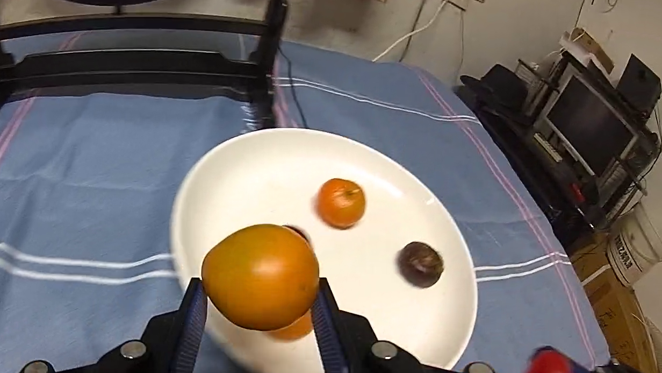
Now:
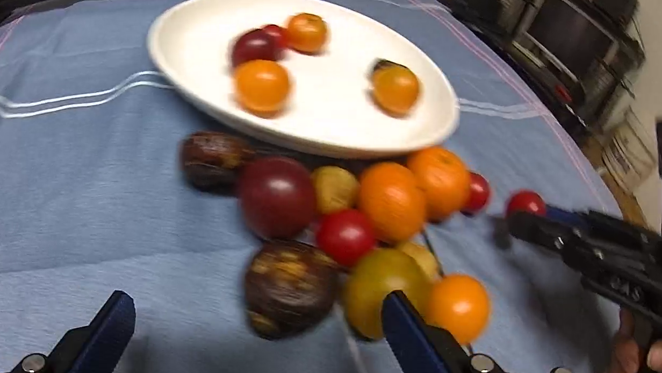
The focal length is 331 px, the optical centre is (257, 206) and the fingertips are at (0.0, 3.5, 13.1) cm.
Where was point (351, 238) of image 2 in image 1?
out of view
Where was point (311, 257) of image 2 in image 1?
out of view
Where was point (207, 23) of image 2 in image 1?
[235, 183]
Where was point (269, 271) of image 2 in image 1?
out of view
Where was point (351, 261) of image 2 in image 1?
out of view
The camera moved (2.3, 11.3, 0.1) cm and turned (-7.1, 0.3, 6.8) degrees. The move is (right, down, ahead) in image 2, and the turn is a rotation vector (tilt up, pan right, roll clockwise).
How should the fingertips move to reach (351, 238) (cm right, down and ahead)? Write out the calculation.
Same point in image 1: out of view, so can't triangulate
Depth ≈ 14.7 cm
Right of the camera = (x − centre x) × depth / focal length = (351 − 257) × 14.7 / 331 = 4.2 cm
Down from the camera = (y − centre y) × depth / focal length = (238 − 206) × 14.7 / 331 = 1.4 cm
From the fingertips = (right, down, depth) − fingertips = (4.2, 1.4, 14.7) − (0.0, 3.5, 13.1) = (4.2, -2.1, 1.6) cm
Between the fingers? no
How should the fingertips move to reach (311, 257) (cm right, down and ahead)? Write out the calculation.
Same point in image 1: out of view, so can't triangulate
Depth ≈ 14.0 cm
Right of the camera = (x − centre x) × depth / focal length = (311 − 257) × 14.0 / 331 = 2.3 cm
Down from the camera = (y − centre y) × depth / focal length = (257 − 206) × 14.0 / 331 = 2.2 cm
From the fingertips = (right, down, depth) − fingertips = (2.3, 2.2, 14.0) − (0.0, 3.5, 13.1) = (2.3, -1.3, 0.9) cm
Between the fingers? maybe
